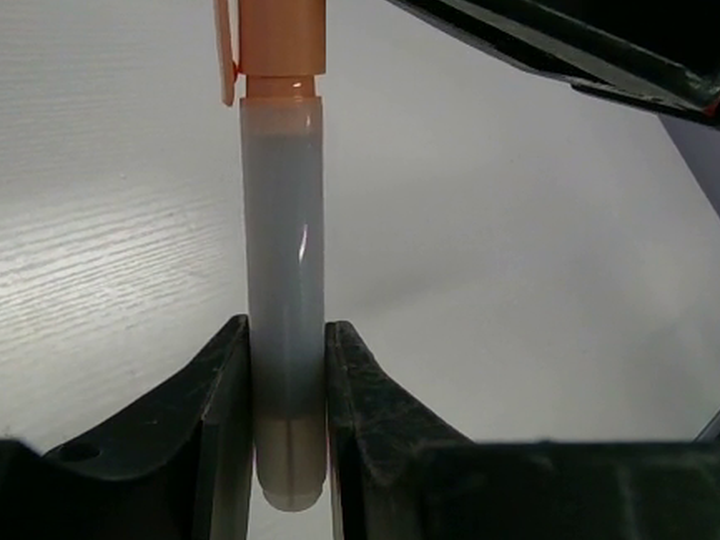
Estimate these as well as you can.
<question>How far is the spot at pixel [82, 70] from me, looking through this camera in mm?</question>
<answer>302 mm</answer>
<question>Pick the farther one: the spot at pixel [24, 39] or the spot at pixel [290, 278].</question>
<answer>the spot at pixel [24, 39]</answer>
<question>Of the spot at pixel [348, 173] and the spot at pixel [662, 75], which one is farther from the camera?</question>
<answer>the spot at pixel [348, 173]</answer>
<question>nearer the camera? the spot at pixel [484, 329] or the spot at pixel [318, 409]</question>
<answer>the spot at pixel [318, 409]</answer>
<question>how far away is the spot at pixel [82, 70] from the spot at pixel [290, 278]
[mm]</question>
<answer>247 mm</answer>
